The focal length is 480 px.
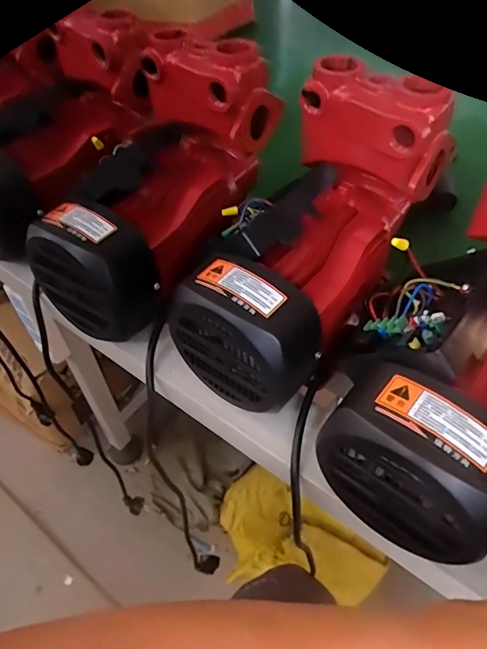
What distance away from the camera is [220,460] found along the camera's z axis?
1.080m

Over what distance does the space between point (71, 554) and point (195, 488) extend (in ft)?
1.372

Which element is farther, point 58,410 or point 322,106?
point 58,410

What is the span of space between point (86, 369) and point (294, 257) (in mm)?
652

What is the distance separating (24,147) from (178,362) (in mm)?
249

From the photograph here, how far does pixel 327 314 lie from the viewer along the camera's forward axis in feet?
1.188

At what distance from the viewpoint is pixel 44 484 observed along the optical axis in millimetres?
1156

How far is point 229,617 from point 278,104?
16.46 inches

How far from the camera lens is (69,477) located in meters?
1.141

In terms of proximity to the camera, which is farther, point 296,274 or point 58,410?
point 58,410

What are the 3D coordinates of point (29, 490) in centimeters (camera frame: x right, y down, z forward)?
(-52.7, 41.0, 117.3)

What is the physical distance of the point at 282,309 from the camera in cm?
33.1

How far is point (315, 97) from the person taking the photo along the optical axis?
1.263 feet

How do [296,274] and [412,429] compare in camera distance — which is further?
[296,274]

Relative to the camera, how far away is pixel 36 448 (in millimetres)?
1126

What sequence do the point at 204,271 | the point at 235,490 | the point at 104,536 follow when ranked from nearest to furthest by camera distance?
the point at 204,271 → the point at 235,490 → the point at 104,536

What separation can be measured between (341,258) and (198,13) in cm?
63.7

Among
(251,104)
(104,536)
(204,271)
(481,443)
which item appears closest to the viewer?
(481,443)

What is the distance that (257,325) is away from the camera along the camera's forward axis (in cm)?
32.5

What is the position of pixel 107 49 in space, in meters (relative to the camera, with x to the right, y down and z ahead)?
(-0.130, -0.263, 0.454)

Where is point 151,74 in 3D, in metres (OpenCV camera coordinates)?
(-0.084, -0.230, 0.437)

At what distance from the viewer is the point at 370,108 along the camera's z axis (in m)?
0.363

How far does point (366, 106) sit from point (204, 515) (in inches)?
36.69
